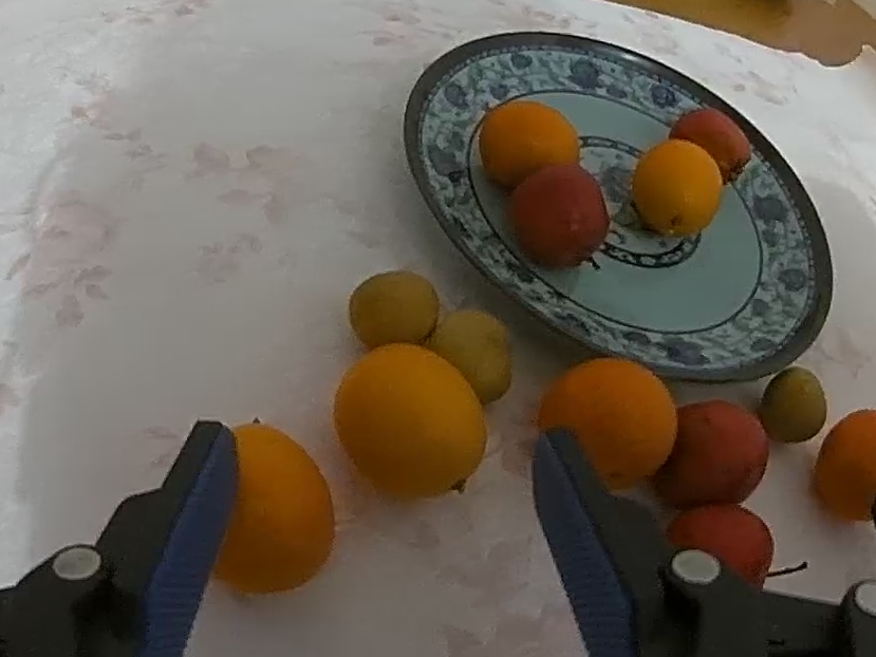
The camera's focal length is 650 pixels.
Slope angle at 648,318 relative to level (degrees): 7 degrees
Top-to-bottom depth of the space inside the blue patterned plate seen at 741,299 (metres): 0.014 m
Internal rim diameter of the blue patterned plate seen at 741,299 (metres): 0.164 m
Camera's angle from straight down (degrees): 36 degrees
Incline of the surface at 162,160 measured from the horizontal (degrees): 0 degrees
